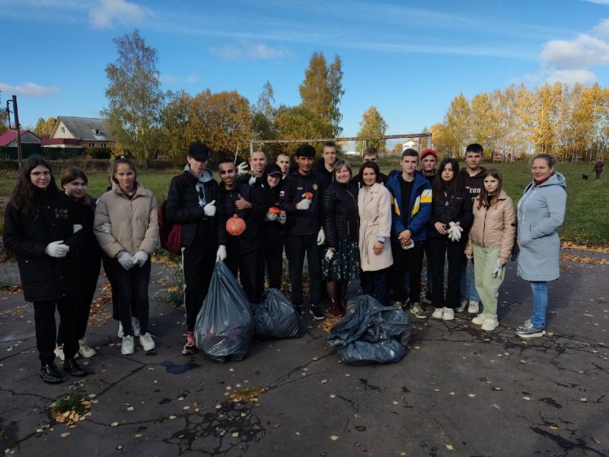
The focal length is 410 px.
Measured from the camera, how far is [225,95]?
47.3m

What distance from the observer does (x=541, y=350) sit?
401 cm

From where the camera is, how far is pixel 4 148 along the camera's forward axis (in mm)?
45344

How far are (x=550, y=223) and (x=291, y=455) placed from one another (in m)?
3.21

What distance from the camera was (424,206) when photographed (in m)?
4.67

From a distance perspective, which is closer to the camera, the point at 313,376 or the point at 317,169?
the point at 313,376

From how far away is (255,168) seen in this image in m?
4.92

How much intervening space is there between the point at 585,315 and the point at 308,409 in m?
3.83

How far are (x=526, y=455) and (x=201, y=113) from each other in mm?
47713

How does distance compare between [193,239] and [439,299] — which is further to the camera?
[439,299]

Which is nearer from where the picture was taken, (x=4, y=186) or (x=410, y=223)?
(x=410, y=223)

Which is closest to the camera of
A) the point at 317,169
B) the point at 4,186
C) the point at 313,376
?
the point at 313,376

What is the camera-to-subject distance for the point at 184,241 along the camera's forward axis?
13.1ft

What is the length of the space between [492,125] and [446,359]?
2533 inches

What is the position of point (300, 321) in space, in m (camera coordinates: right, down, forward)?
(-0.05, 1.00, 4.45)

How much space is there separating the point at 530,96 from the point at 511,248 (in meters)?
58.2

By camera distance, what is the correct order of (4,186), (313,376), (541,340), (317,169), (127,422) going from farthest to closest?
1. (4,186)
2. (317,169)
3. (541,340)
4. (313,376)
5. (127,422)

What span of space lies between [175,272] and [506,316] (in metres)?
4.95

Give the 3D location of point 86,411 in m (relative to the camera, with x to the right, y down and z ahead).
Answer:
(-1.63, 1.37, 3.10)

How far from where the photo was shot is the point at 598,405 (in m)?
3.05

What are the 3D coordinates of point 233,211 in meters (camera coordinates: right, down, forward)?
(-0.72, -0.17, 4.24)

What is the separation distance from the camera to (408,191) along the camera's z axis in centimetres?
477

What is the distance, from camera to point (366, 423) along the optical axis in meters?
2.89
